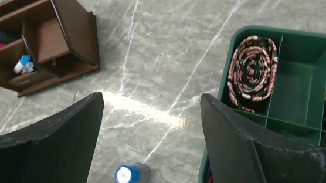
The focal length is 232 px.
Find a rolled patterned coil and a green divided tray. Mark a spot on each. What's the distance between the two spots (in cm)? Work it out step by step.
Rolled patterned coil: at (254, 68), depth ≈ 34.8 cm
Green divided tray: at (286, 88), depth ≈ 35.7 cm
Difference in the image plane ≈ 6.4 cm
Depth difference = 35.7 − 34.8 = 0.9 cm
Total distance = √(difference in the image plane² + depth difference²) = √(6.4² + 0.9²) = 6.5 cm
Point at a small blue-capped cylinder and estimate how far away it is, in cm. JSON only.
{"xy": [126, 175], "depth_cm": 31.7}
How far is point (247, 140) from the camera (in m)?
0.073
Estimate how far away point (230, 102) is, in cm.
31.2
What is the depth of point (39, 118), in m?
0.472
